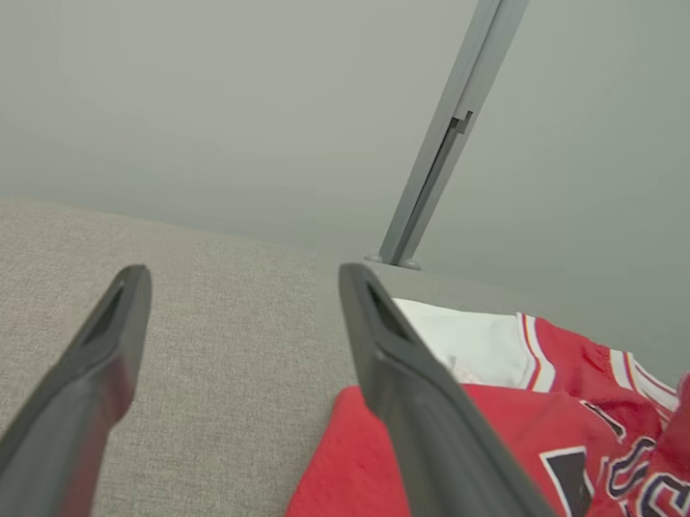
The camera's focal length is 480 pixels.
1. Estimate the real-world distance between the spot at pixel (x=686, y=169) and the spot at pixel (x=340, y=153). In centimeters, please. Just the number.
55.9
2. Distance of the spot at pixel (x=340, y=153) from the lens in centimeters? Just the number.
71.2
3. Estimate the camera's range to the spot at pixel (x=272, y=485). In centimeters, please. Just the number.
23.7
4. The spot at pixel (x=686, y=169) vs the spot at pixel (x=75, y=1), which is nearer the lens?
spot at pixel (x=75, y=1)
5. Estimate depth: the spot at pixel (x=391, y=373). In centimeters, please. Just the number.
7.9
